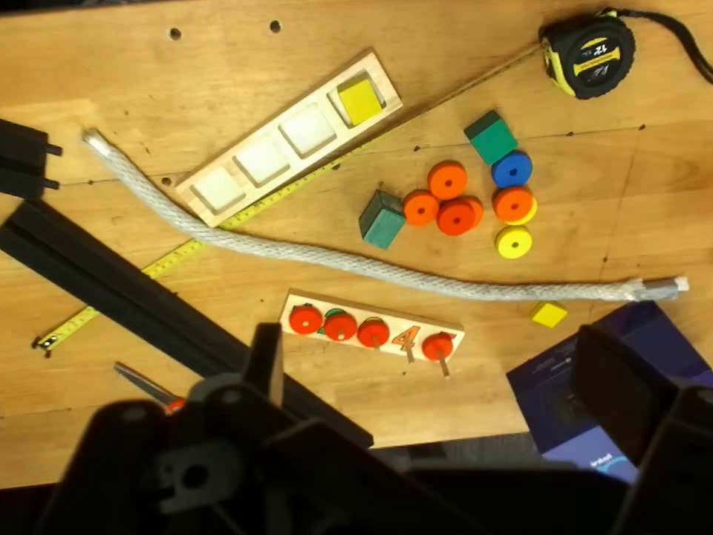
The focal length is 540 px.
From the tape measure located at [590, 56], how far is the square yellow block located at [360, 100]?
A. 40.2 cm B. 18.5 cm
B. 18.5 cm
How wide does the hand have to open to take the wooden board located at [284, 146]?
A. 2.8 cm B. 5.6 cm C. 1.4 cm
B. 5.6 cm
How far back from the lens is the peg board located at [399, 334]?
A. 63.9 cm B. 31.1 cm
A. 63.9 cm
Give me the range from the camera to the wooden board located at [284, 146].
A. 27.2 cm B. 88.2 cm C. 48.9 cm
C. 48.9 cm
Depth reading at the square yellow block located at [360, 100]?
A. 23.5 cm B. 92.0 cm C. 46.5 cm
C. 46.5 cm
Sanity check: how long is the wooden board located at [284, 146] really?
A. 47.6 cm B. 21.9 cm
B. 21.9 cm
